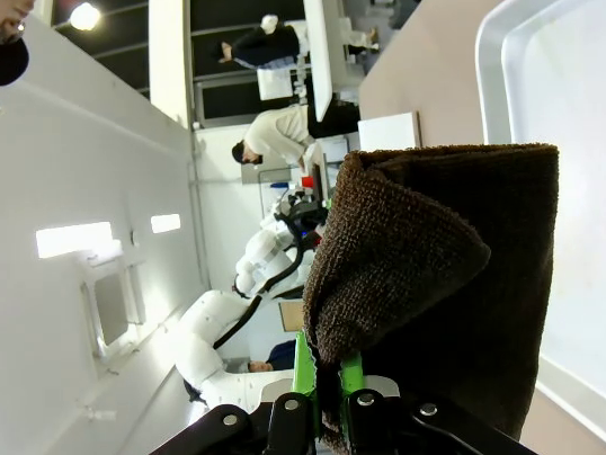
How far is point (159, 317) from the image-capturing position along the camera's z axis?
3971 millimetres

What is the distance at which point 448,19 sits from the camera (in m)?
0.482

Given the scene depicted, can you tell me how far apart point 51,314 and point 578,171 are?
2621 millimetres

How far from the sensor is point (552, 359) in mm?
329

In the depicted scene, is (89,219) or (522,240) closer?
(522,240)

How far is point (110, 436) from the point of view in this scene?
2.472 meters

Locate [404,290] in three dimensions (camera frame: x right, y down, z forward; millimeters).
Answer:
(31, 19, 120)

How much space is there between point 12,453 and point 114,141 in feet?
9.066

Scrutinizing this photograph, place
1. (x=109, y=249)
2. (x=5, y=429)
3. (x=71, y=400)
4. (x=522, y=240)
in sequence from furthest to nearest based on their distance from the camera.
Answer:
(x=109, y=249), (x=71, y=400), (x=5, y=429), (x=522, y=240)

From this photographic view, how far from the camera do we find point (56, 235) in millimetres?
2352

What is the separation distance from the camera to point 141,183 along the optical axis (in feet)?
13.200

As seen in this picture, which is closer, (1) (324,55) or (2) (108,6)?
(1) (324,55)

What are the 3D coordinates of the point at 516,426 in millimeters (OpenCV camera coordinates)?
(95, 88, 151)

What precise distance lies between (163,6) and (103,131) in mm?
3184

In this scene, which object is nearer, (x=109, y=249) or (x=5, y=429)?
(x=5, y=429)

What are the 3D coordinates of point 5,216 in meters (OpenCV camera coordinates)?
(-1.615, -0.065, 1.820)

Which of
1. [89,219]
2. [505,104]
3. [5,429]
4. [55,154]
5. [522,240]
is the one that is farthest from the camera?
[89,219]

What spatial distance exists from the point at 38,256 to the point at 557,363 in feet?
8.377

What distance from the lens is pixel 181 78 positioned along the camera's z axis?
5.337 meters

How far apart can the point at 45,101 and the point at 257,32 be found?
2.296 m

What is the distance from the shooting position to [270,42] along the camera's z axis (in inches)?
152.38

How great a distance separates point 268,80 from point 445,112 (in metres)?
5.035

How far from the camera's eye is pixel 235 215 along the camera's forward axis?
5509mm
